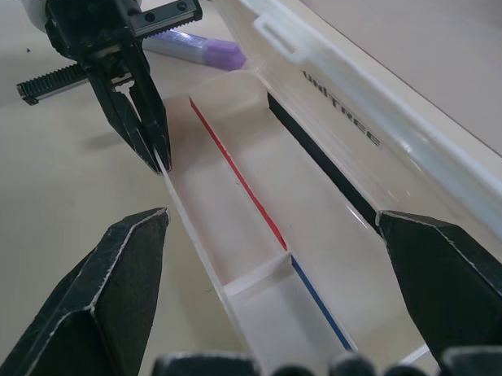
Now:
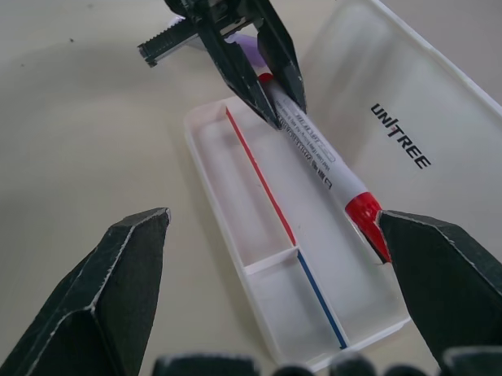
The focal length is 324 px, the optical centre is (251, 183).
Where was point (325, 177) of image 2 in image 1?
moved
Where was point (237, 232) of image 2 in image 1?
[213, 241]
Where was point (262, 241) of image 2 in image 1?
[245, 250]
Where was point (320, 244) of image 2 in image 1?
[318, 247]
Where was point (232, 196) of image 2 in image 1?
[205, 199]
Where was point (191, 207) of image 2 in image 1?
hidden
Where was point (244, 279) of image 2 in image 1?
[226, 302]
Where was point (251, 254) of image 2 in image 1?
[233, 267]
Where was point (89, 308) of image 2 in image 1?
on the gripper
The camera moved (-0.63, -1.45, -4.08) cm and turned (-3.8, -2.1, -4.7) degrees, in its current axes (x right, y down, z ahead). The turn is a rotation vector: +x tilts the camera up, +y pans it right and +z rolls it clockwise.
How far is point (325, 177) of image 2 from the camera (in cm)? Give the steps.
In image 1: it moved, so can't triangulate
Depth by eye ≈ 15.8 cm
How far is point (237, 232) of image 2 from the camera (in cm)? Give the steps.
In image 1: (213, 241)
Lens distortion: small
Corrected for the turn = (213, 241) rotated by (3.8, 2.1, 4.7) degrees = (222, 216)
Parallax in y = 216 - 232 = -16 px
Pixels from centre = 216 - 183 = 33 px
Depth = (focal length × move down - pixels from centre × move ahead) / parallax = (324 × (-1.45) - 33 × (-4.08)) / (-16) = (-469.8 - (-134.64)) / (-16) = -335.16 / (-16) = 20.9 cm
